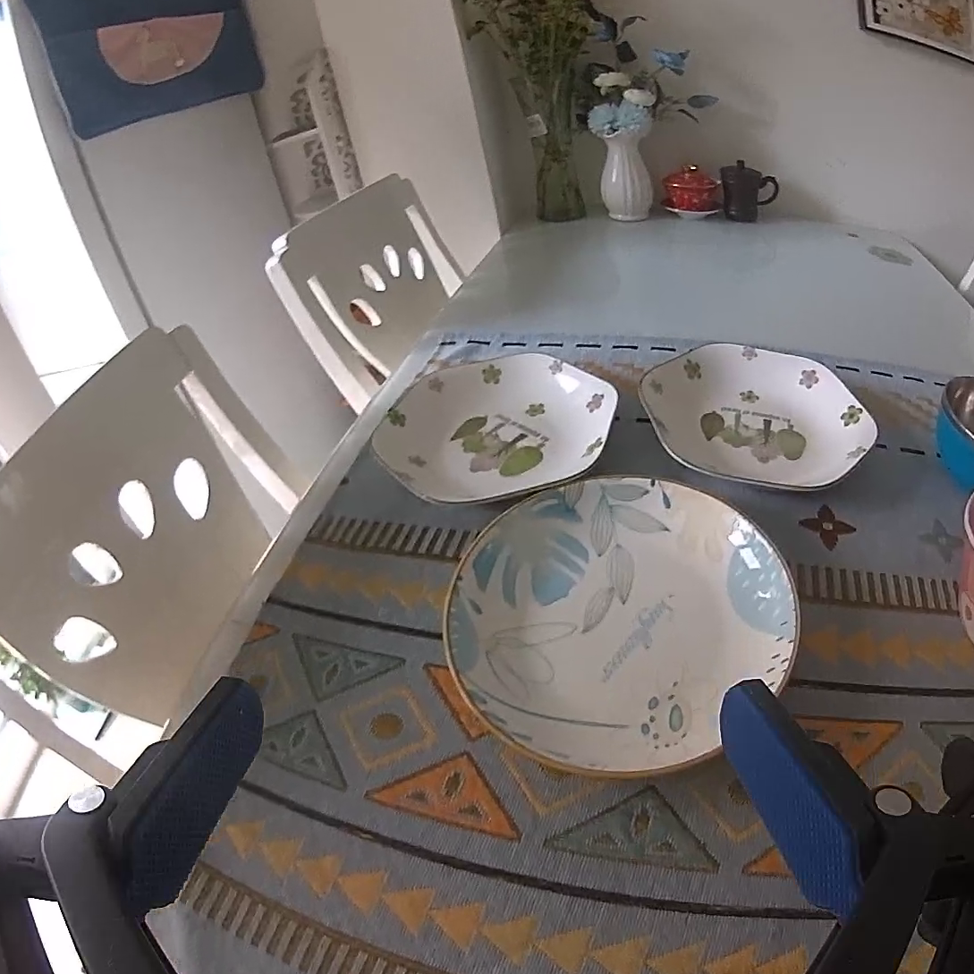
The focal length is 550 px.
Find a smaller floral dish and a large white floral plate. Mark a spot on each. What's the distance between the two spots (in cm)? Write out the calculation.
Smaller floral dish: pixel (490, 429), depth ≈ 45.2 cm
Large white floral plate: pixel (605, 615), depth ≈ 31.0 cm
Difference in the image plane ≈ 14.7 cm
Depth difference = 45.2 − 31.0 = 14.2 cm
Total distance = √(difference in the image plane² + depth difference²) = √(14.7² + 14.2²) = 20.4 cm
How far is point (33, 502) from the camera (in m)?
0.31
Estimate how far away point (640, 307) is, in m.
0.59
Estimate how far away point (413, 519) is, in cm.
40.5
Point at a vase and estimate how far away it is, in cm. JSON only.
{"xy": [624, 172], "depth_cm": 77.5}
